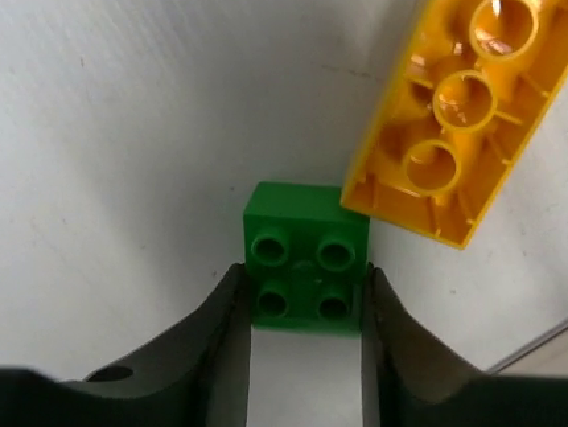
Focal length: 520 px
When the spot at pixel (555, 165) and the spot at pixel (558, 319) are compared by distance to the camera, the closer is the spot at pixel (555, 165).
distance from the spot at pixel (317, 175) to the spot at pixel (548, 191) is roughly 6.1 centimeters
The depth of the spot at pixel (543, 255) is 13.9 centimeters.
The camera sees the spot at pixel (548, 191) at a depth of 13.0 centimeters.
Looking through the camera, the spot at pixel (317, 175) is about 13.9 centimeters away.
